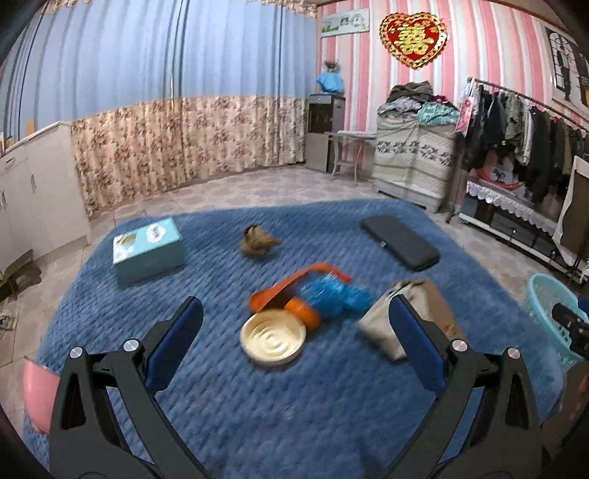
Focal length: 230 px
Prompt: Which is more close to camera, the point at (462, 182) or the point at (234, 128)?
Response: The point at (462, 182).

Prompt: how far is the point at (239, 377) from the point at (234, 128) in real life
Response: 2.59 m.

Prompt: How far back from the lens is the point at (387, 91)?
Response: 2.09 m.

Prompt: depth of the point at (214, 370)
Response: 0.18 m.

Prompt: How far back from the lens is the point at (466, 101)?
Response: 1.22 m.

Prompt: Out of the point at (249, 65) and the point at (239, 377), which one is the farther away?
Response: The point at (249, 65).

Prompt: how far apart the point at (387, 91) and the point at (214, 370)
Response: 2.85 m.

